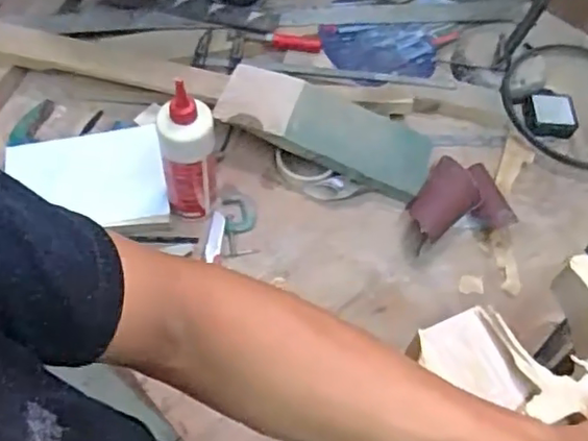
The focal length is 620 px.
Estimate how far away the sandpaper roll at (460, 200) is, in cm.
83.0
